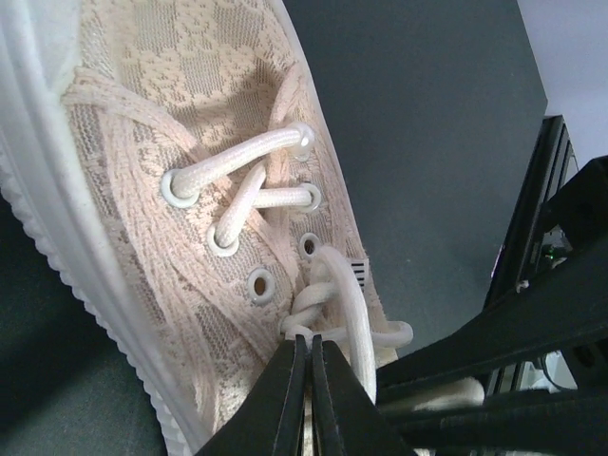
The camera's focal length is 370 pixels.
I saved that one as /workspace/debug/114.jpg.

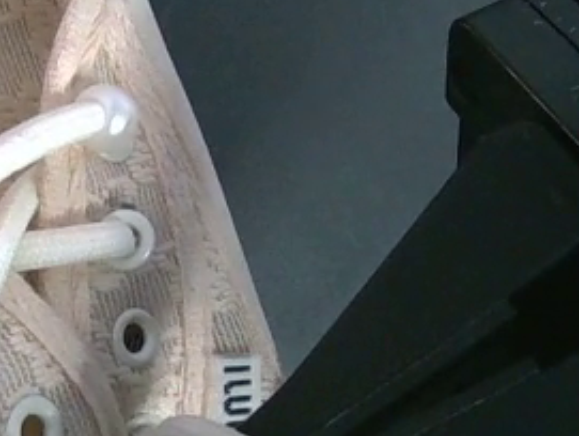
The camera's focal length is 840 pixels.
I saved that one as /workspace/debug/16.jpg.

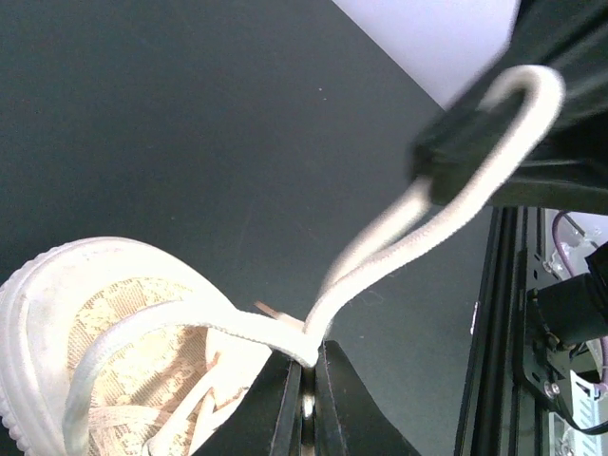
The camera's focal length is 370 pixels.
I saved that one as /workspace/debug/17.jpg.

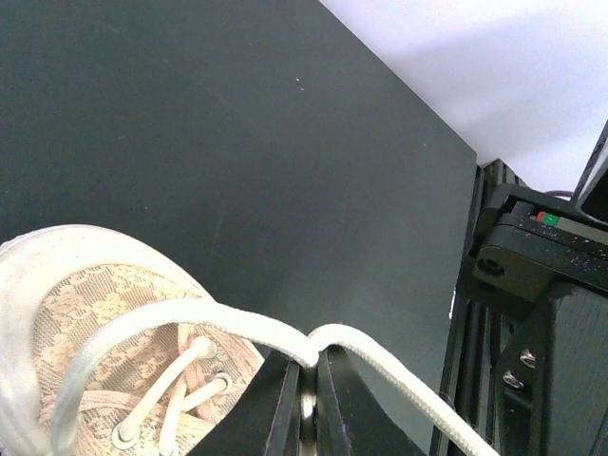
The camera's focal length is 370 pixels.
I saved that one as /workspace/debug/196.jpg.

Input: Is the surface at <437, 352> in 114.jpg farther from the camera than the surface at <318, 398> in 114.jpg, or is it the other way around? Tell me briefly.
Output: The surface at <437, 352> in 114.jpg is deeper.
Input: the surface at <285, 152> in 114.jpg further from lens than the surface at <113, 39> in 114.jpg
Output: yep
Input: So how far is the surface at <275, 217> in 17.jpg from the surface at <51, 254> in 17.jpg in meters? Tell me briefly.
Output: My estimate is 0.158 meters.
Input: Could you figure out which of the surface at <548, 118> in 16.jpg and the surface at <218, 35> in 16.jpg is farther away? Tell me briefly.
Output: I'd go with the surface at <218, 35> in 16.jpg.
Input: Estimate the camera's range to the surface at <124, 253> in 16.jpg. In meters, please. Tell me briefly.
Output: I'd estimate 0.119 meters.
